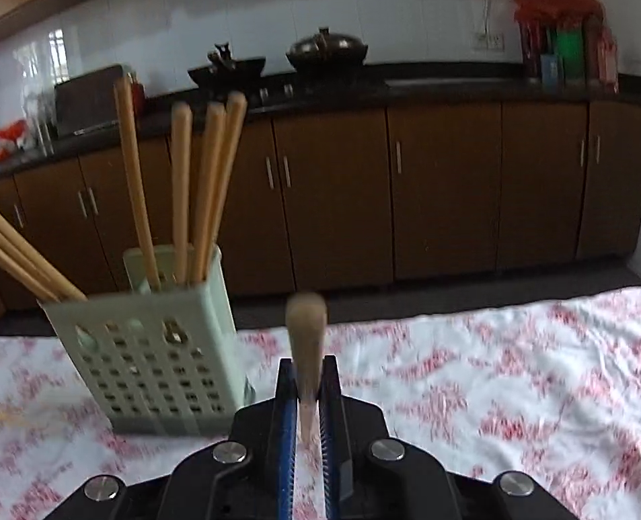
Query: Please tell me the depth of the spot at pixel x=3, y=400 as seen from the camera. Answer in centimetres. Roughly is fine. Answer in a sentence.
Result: The range from the camera to the spot at pixel x=3, y=400 is 34 centimetres.
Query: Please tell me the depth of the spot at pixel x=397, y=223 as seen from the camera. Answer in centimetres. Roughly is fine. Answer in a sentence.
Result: The range from the camera to the spot at pixel x=397, y=223 is 147 centimetres.
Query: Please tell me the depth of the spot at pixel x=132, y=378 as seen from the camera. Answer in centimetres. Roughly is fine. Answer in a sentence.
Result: The range from the camera to the spot at pixel x=132, y=378 is 28 centimetres.
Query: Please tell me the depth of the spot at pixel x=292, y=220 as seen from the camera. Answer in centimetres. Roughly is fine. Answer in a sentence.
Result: The range from the camera to the spot at pixel x=292, y=220 is 146 centimetres.
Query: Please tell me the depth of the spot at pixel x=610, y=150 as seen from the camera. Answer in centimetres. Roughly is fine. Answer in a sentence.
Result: The range from the camera to the spot at pixel x=610, y=150 is 130 centimetres.
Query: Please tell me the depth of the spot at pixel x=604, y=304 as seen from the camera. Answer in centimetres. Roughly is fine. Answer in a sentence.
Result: The range from the camera to the spot at pixel x=604, y=304 is 40 centimetres.
